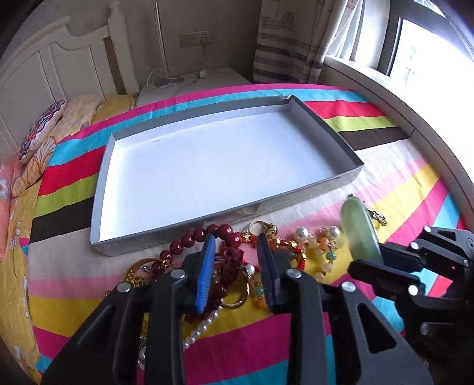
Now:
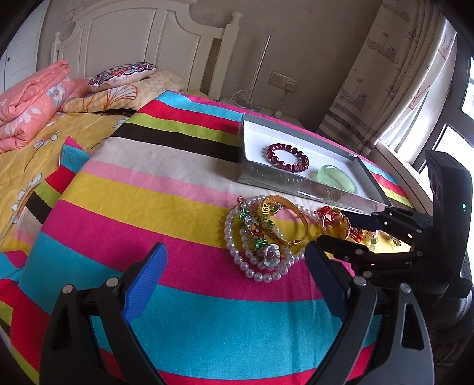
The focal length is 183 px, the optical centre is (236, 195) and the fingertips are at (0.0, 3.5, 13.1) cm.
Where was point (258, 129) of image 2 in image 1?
[138, 139]
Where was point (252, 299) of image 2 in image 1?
out of view
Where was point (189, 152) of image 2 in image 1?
[72, 233]
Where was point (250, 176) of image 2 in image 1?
[113, 250]
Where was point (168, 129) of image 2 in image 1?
[57, 206]
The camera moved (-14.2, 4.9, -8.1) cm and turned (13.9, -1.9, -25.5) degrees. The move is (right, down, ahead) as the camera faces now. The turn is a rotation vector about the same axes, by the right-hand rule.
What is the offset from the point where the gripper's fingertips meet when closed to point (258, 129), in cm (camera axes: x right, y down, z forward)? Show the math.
In image 1: (138, 139)
Lens distortion: too large to triangulate
Depth ≈ 33.1 cm
Right of the camera ≈ 4.3 cm
Down from the camera ≈ -12.4 cm
From the fingertips = (right, down, depth) - fingertips = (4.3, -12.4, 33.1) - (0.0, 3.5, 13.1) = (4.3, -15.9, 20.0) cm
Between the fingers? no
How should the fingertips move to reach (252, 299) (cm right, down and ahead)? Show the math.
In image 1: out of view, so can't triangulate
Depth ≈ 12.4 cm
Right of the camera ≈ 1.2 cm
Down from the camera ≈ 8.1 cm
From the fingertips = (right, down, depth) - fingertips = (1.2, 8.1, 12.4) - (0.0, 3.5, 13.1) = (1.2, 4.6, -0.7) cm
Between the fingers? no
